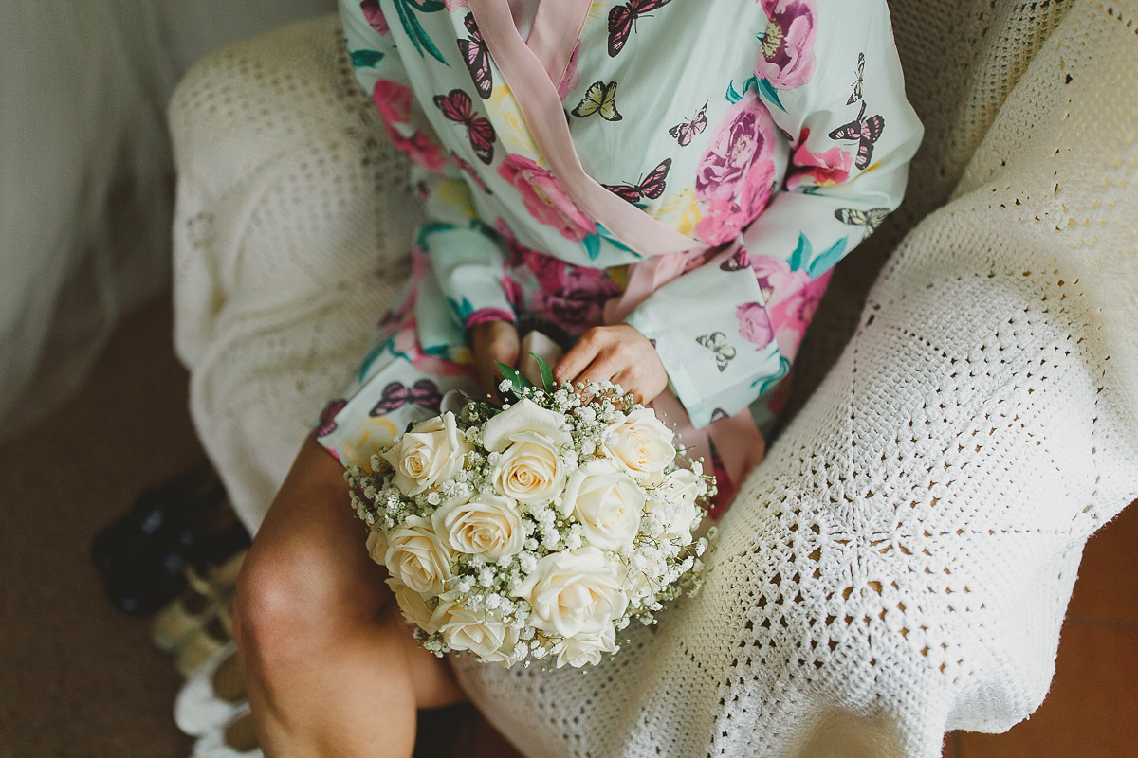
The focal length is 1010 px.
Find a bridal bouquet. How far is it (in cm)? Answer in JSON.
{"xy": [535, 523], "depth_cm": 65.1}
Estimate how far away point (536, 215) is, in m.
0.843
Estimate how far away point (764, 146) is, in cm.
80.0
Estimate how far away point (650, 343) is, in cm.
79.5
